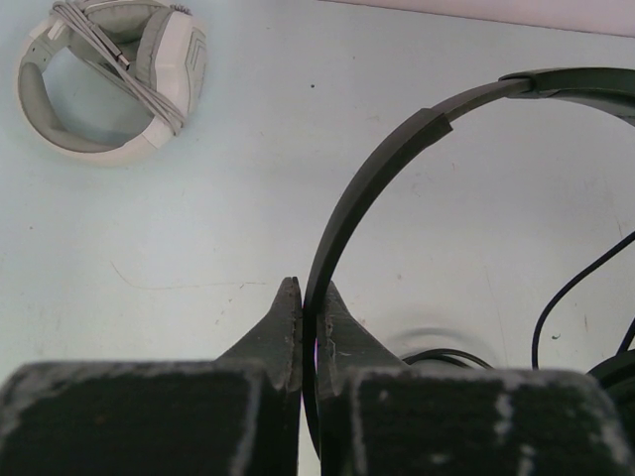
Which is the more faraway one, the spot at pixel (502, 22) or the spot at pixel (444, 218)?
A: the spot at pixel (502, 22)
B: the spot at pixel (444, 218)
A
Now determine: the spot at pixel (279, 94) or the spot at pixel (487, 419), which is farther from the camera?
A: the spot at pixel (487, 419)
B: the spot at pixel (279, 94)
B
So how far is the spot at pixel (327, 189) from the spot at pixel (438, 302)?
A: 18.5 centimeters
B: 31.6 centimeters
A
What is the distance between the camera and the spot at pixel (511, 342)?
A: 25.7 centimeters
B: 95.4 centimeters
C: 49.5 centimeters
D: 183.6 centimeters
C
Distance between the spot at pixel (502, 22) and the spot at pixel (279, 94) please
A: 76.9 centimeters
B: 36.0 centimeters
B
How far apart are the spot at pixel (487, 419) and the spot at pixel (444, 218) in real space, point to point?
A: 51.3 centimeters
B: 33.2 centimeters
A
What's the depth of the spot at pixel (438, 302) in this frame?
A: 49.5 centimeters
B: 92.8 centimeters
A
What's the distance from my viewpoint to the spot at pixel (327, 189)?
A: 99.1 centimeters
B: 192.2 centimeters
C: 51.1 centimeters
C
